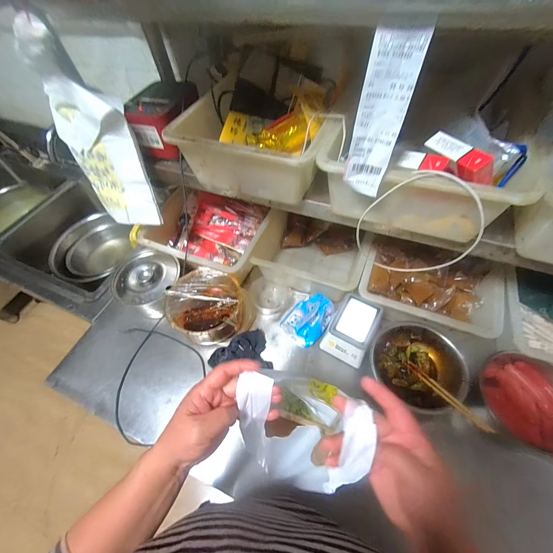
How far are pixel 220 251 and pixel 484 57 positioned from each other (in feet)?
2.241

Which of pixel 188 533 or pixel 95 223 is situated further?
pixel 95 223

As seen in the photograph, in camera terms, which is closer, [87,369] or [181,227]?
[87,369]

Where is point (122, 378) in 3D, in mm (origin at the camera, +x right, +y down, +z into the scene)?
(-373, 247, 645)

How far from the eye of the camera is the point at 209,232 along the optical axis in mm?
861

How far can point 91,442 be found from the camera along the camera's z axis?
138.8cm

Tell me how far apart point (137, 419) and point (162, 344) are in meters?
0.175

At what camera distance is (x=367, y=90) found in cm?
31.2

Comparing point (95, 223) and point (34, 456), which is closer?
point (95, 223)

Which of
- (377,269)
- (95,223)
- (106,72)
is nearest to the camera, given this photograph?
(377,269)

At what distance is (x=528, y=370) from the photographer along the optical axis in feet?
1.796

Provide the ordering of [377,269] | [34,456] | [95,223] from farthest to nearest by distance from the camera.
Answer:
1. [34,456]
2. [95,223]
3. [377,269]

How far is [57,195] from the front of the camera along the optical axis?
3.827ft

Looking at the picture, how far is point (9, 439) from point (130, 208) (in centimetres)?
179.7

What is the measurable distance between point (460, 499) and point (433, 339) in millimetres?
330

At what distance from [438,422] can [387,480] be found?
0.459 metres

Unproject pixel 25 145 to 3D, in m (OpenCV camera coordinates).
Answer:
(-1.194, -0.623, 1.269)

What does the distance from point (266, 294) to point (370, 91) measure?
52.3 cm

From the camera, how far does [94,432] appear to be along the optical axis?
1.405m

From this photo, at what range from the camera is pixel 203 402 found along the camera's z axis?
0.954 feet

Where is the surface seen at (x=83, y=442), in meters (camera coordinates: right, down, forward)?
(-0.994, 0.857, 1.368)

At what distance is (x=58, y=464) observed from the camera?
129.6 cm

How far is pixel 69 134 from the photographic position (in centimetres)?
54.8
